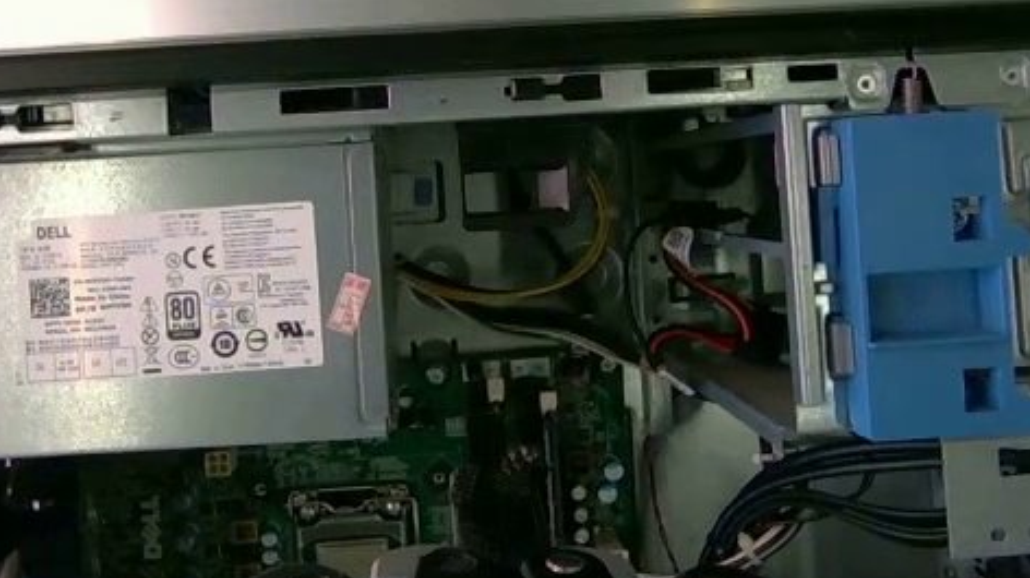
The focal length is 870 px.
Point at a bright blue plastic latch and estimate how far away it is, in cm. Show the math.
Location: (917, 238)
Opposite edges: (914, 114), (942, 436)
Apparent size = sqrt((942 - 914)^2 + (436 - 114)^2) = 323 px
Actual size ≈ 8.0 cm
Depth = focal length * actual size / apparent size = 870 * 8.0 / 323 = 21.5 cm
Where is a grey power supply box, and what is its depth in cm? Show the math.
Location: (127, 299)
Opposite edges: (116, 156), (132, 450)
Apparent size = sqrt((132 - 116)^2 + (450 - 156)^2) = 294 px
Actual size ≈ 7.6 cm
Depth = focal length * actual size / apparent size = 870 * 7.6 / 294 = 22.5 cm
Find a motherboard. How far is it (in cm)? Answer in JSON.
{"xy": [507, 456], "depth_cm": 35.8}
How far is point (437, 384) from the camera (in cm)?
36.3
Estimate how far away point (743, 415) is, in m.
0.26
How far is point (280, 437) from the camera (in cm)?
22.1
